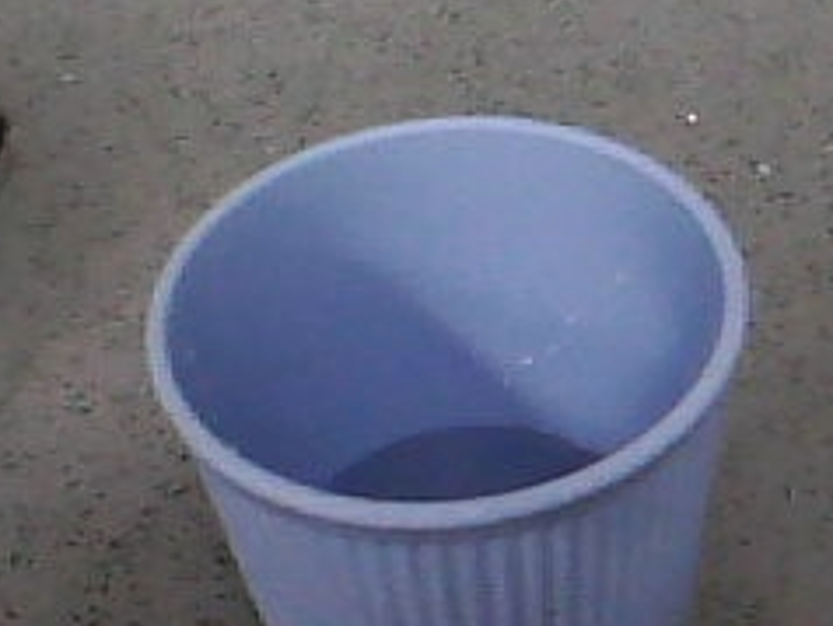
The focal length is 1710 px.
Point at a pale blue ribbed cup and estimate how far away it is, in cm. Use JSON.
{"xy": [449, 337], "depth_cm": 28.5}
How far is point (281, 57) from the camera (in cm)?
47.5
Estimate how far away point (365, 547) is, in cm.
20.9
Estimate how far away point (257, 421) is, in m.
0.261
